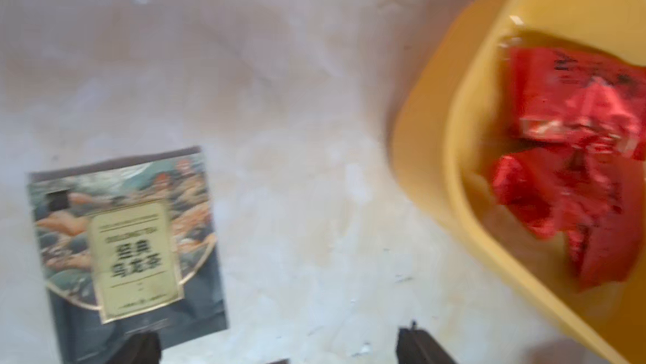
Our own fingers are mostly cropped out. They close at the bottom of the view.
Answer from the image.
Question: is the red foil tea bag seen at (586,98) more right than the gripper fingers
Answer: yes

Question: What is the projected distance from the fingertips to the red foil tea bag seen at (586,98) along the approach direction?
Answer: approx. 15.1 centimeters

